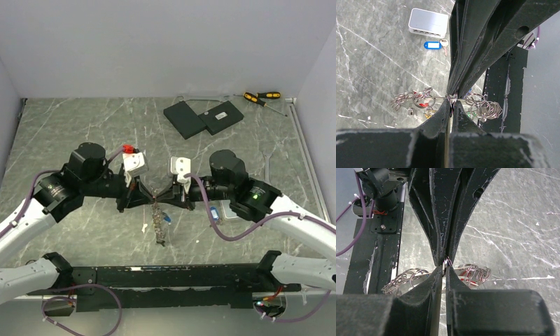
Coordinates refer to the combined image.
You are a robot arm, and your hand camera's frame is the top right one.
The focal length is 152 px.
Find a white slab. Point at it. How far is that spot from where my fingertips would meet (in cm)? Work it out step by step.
Where the fingertips would meet: at (454, 102), depth ≈ 14.9 cm
White slab: at (428, 22), depth ≈ 42.1 cm
Forward = object depth - fingertip depth = 42.1 - 14.9 = 27.2 cm
Right of the fingertips ≈ -8.2 cm
Down from the fingertips ≈ -19.1 cm
Straight-line distance = √(forward² + right² + down²) = √(27.2² + (-8.2)² + (-19.1)²) = 34.2 cm
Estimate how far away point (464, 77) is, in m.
0.13
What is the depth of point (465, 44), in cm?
11.0
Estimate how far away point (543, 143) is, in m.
0.41
